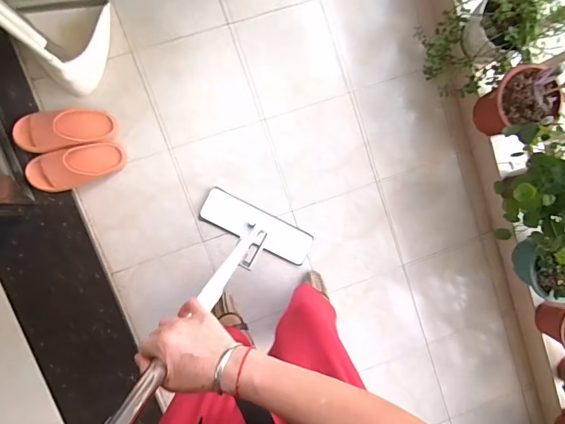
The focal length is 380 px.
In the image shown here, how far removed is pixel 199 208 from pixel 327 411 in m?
0.932

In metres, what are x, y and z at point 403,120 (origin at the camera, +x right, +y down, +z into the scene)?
(0.407, -0.301, 1.300)

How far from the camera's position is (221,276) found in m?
0.678

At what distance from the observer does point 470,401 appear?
1310 millimetres

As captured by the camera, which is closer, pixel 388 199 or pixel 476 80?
pixel 476 80

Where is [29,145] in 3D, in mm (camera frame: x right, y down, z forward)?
(-686, -176, 1094)

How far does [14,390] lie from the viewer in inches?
44.47

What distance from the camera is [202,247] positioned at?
1.202 m

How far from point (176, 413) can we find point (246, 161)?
766 millimetres

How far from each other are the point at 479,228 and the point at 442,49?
1.906 ft

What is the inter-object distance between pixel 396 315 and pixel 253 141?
0.734 metres

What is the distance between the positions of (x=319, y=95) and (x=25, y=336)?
1.131m

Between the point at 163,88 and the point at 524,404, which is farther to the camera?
the point at 524,404

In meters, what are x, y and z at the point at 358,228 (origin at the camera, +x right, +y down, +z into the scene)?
(0.249, 0.057, 1.241)

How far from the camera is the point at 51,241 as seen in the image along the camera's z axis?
1.141 metres

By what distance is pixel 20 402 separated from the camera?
1.123 metres

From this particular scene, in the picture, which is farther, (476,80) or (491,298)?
(491,298)

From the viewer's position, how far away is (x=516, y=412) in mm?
1322

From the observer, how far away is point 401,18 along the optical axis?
128.8 cm

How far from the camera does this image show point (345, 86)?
4.045ft

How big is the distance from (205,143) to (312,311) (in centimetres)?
66.1
